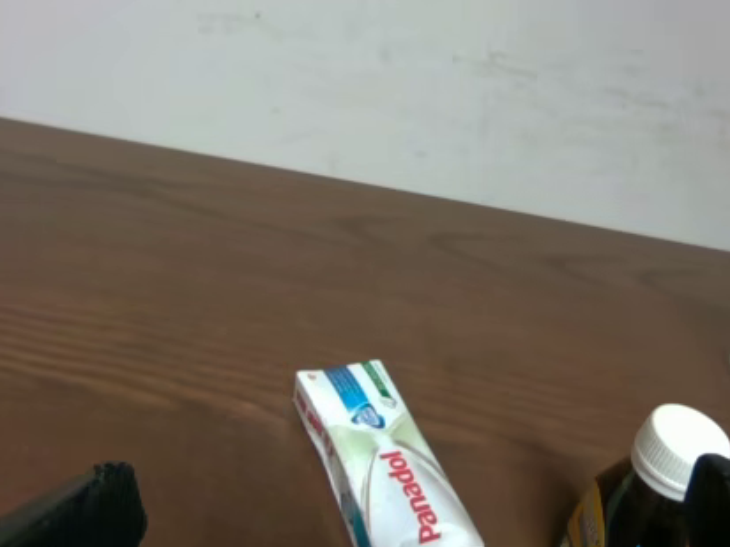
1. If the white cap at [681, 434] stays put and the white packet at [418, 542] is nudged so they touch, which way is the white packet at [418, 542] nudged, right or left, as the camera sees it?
right
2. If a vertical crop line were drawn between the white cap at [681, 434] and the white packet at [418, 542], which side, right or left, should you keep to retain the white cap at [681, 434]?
right
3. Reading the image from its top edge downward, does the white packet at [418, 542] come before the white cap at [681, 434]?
no
